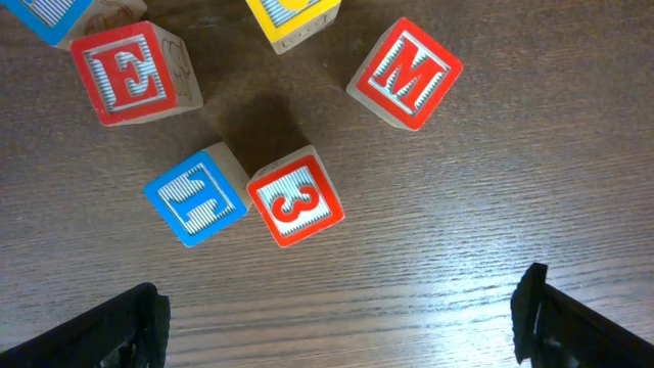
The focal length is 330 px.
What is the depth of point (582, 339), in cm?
6.8
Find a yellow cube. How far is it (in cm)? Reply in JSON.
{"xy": [291, 15], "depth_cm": 11.6}
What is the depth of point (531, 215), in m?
0.172
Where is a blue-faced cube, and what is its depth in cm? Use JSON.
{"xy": [196, 196], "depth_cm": 12.9}
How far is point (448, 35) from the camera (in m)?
0.149
